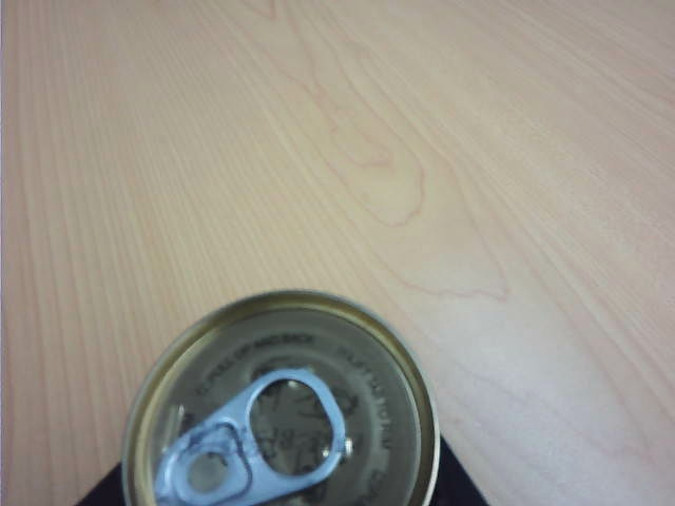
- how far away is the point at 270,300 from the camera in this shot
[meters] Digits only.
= 0.102
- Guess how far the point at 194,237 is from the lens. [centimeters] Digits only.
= 23.0
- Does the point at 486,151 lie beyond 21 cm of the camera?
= yes
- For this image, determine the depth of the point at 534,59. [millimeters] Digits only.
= 343
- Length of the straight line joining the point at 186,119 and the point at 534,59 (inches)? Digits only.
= 9.6
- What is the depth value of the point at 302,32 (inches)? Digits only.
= 14.3
